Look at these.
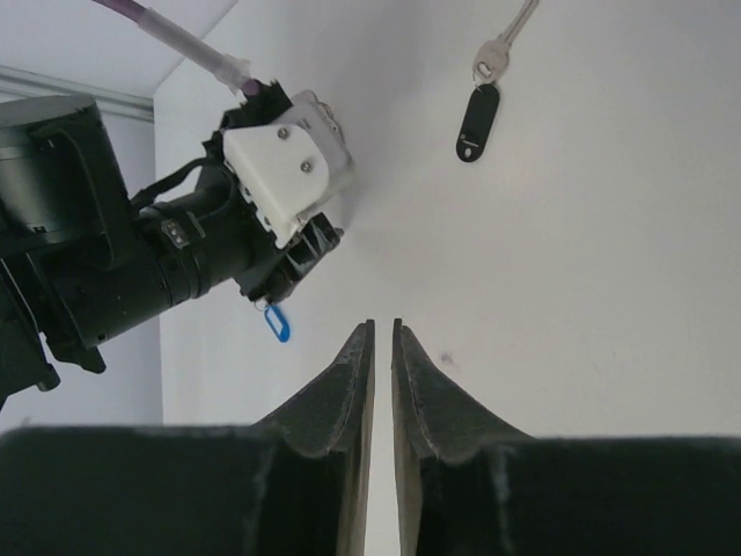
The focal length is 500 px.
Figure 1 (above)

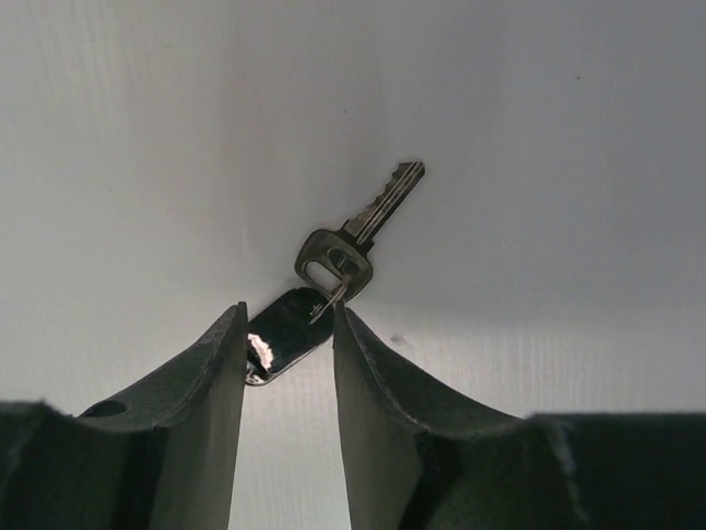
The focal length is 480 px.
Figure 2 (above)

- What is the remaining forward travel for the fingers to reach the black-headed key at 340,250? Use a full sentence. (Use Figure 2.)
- The axial distance from the jaws to the black-headed key at 340,250 is 22 millimetres.
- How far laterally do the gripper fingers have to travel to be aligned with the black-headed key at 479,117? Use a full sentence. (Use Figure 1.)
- The side-to-side move that centers the gripper on the black-headed key at 479,117 is 60 millimetres right.
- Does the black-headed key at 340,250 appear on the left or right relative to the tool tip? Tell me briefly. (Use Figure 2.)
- The black-headed key at 340,250 lies to the gripper's right.
